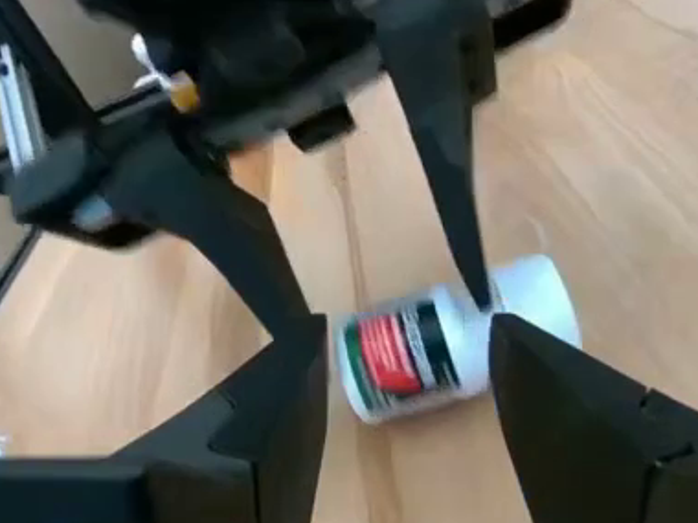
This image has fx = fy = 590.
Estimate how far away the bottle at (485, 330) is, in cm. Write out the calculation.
Physical size: about 7.0 cm
Edges: (343, 378), (569, 303)
Size in the image = sqrt((569 - 343)^2 + (378 - 303)^2) = 238 px
Distance = focal length * physical size / size in the image = 590 * 7.0 / 238 = 17.4 cm
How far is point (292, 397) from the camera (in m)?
0.072
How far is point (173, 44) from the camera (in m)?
0.171
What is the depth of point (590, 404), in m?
0.069
